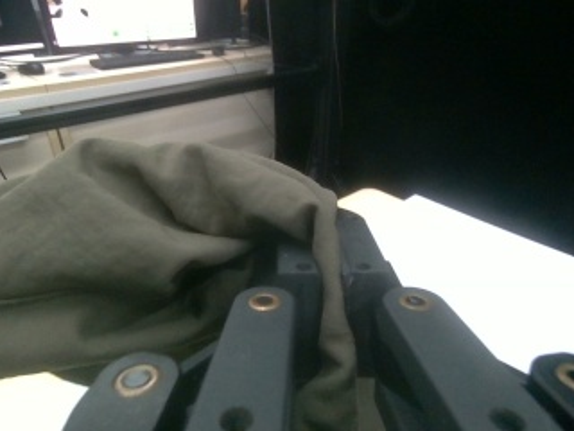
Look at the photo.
[request] Depth-wise, pixel 519,94 or the cloth located at 104,261: which comes first?
[reply] the cloth located at 104,261
[request] Depth-wise, pixel 108,250 or pixel 273,331: which comes first?
[reply] pixel 273,331
[request] Depth-wise, pixel 519,110 or pixel 356,354: which comes first?
[reply] pixel 356,354
[request] Estimate how far from the lens pixel 549,162 is.
[reply] 108.2 centimeters
[request] What's the depth of pixel 560,202 in this frame?
[reply] 109.5 centimeters
[request] What's the length of the vector from pixel 273,331 to the cloth located at 104,261?
[reply] 4.8 centimeters
[request] Pixel 519,110 is how far from pixel 108,250?
[reply] 125.9 centimeters
